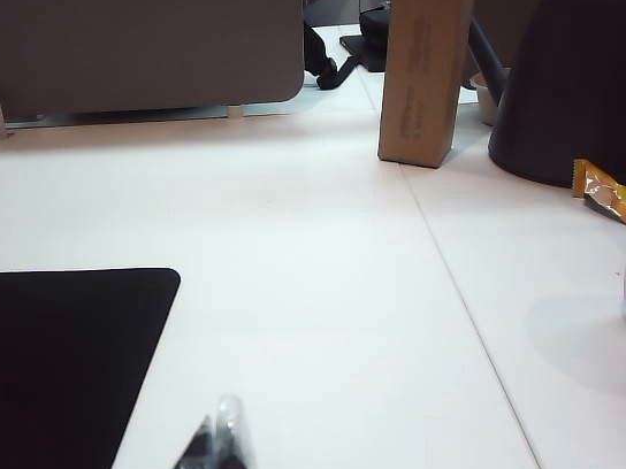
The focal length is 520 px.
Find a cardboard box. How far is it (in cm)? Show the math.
Location: (425, 56)
Endpoints: (387, 55), (464, 65)
Apparent size = √((464 - 387)² + (65 - 55)²) = 78 px
True size ≈ 7.4 cm
Depth = focal length · true size / apparent size = 520 · 7.4 / 78 = 49.3 cm
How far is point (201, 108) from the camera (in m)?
0.803
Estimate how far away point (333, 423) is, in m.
0.276
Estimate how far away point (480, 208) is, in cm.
46.9
